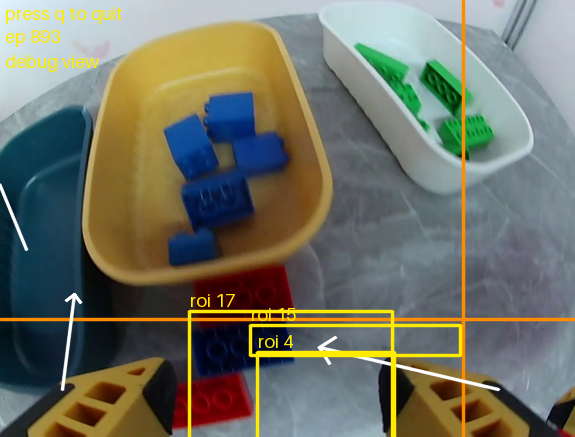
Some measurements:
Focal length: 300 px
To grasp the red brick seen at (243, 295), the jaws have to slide left.
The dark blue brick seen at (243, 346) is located 101 mm from the end effector's fingertips.
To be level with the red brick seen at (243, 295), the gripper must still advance 96 mm.
